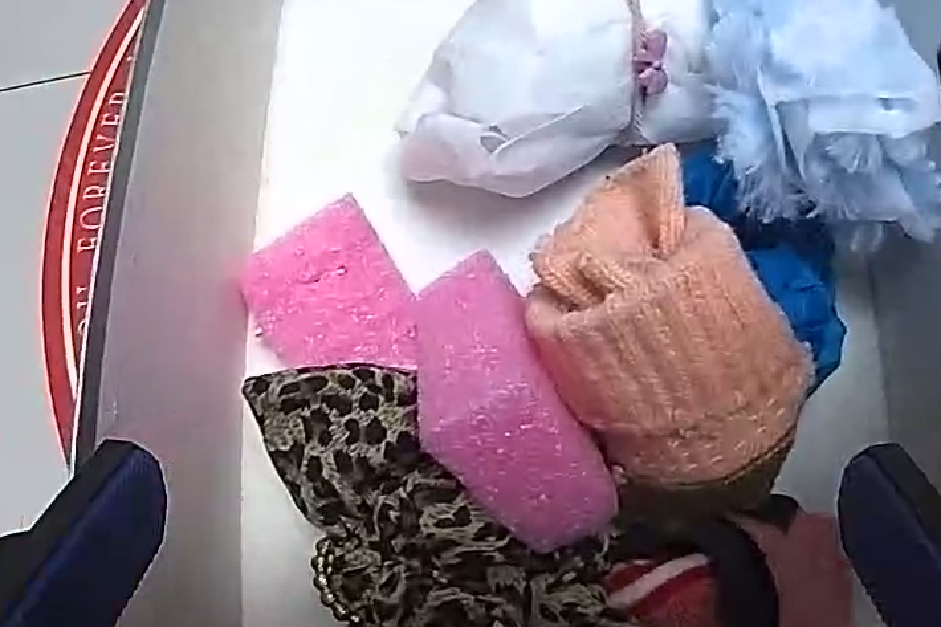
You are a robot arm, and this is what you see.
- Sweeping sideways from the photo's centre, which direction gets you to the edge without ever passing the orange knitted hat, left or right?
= left
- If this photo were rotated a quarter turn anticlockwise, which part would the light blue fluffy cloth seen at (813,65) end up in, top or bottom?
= top
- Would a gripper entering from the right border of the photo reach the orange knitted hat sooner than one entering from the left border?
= yes
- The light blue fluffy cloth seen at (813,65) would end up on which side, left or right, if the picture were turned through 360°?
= right
